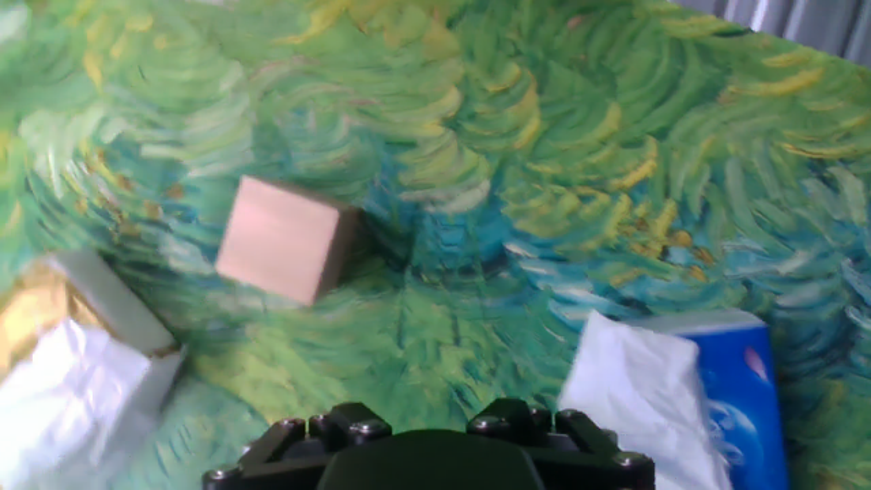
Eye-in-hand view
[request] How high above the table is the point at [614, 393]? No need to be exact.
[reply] 5 centimeters
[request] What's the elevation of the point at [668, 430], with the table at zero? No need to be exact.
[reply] 5 centimeters
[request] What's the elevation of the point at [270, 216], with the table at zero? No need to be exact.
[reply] 6 centimeters
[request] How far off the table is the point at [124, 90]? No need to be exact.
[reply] 0 centimeters
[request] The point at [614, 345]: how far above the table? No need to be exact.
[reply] 4 centimeters
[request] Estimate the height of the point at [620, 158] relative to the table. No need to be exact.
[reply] 0 centimeters
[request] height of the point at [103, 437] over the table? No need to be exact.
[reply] 4 centimeters
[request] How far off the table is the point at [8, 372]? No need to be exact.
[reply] 6 centimeters
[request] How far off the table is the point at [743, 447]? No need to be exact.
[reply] 5 centimeters
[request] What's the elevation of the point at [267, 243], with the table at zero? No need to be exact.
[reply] 6 centimeters
